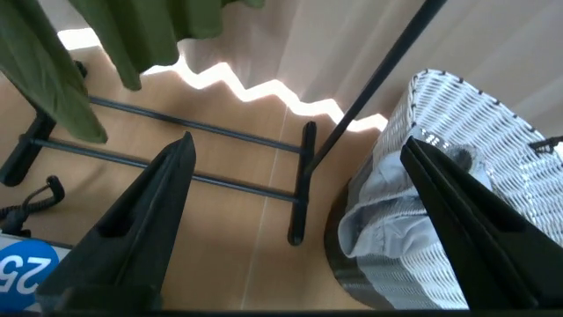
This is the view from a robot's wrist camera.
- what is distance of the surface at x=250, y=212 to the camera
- About 71.9 cm.
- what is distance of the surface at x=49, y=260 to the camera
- About 38.5 cm.
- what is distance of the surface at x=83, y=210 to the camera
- About 61.9 cm.
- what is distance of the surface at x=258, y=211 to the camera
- About 72.7 cm.
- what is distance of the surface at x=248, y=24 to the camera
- About 69.6 cm.
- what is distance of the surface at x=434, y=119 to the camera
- About 57.0 cm.
